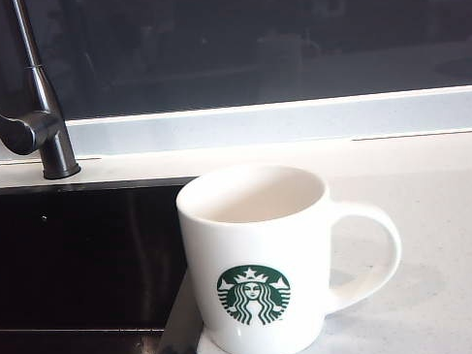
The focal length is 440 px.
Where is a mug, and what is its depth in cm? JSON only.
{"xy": [262, 259], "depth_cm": 22.6}
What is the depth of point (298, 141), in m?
0.600
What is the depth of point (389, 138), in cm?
57.8
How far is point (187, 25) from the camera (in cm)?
57.7
